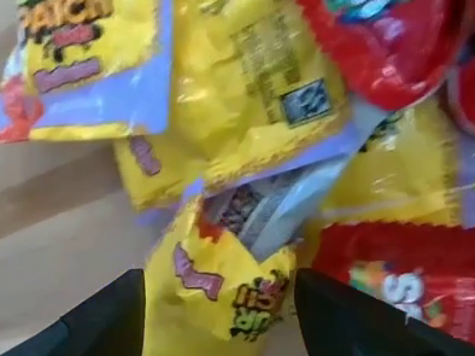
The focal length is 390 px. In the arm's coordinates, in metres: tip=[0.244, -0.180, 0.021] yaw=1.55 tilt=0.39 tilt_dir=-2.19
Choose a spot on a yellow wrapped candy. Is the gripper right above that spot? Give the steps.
Yellow wrapped candy: at (227, 301)
Where the gripper would land: (228, 284)
Gap right in the picture ≈ 0.000 m
Gap up in the picture ≈ -0.004 m
Picture right, in the arm's axes = (cos(yaw), sin(yaw)) = (cos(1.55), sin(1.55)) = (0.021, 1.000)
Picture up, in the arm's axes = (-sin(yaw), cos(yaw)) = (-1.000, 0.021)
Move = gap right × picture right + gap up × picture up = 0.000 × (0.021, 1.000) + (-0.004) × (-1.000, 0.021) = (0.004, 0.000) m
New position = tip + move = (0.244, -0.180) + (0.004, 0.000) = (0.248, -0.180) m
Distance to move = √(0.004² + 0.000²) = 0.004 m
Lined up (within 0.02 m)? 0.004 < 0.02, so yes
